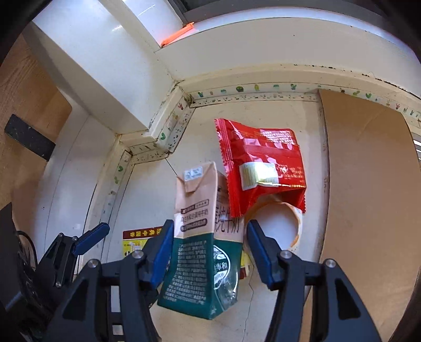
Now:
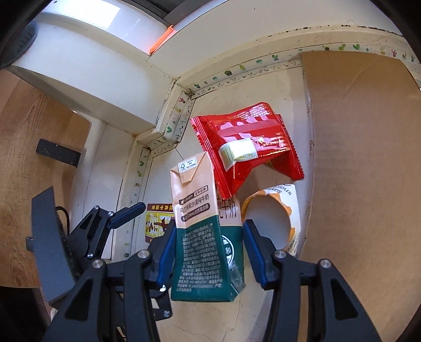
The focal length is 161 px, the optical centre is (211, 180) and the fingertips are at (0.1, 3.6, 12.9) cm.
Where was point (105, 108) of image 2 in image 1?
[97, 94]
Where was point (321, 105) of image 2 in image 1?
[337, 144]
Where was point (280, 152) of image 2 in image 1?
[300, 187]
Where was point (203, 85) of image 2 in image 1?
[208, 95]
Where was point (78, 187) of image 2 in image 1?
[45, 186]
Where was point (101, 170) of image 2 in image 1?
[75, 168]
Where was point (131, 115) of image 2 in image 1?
[124, 110]
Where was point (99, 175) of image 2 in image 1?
[71, 174]
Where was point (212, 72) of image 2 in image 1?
[222, 84]
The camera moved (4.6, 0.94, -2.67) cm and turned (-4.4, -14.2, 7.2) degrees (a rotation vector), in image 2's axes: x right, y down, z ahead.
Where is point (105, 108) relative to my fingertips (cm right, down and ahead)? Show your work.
In image 1: (97, 94)
Lens distortion: too large to triangulate
Estimated depth ≈ 19.1 cm
Right of the camera ≈ -16.4 cm
Down from the camera ≈ -11.2 cm
From the fingertips = (right, down, depth) − fingertips = (-16.4, -11.2, 19.1) − (0.1, 3.6, 12.9) = (-16.5, -14.8, 6.2) cm
Between the fingers? no
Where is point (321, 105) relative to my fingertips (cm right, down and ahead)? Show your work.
In image 1: (337, 144)
Lens distortion: too large to triangulate
Estimated depth ≈ 11.3 cm
Right of the camera ≈ 10.4 cm
Down from the camera ≈ -7.2 cm
From the fingertips = (right, down, depth) − fingertips = (10.4, -7.2, 11.3) − (0.1, 3.6, 12.9) = (10.3, -10.8, -1.6) cm
Between the fingers? no
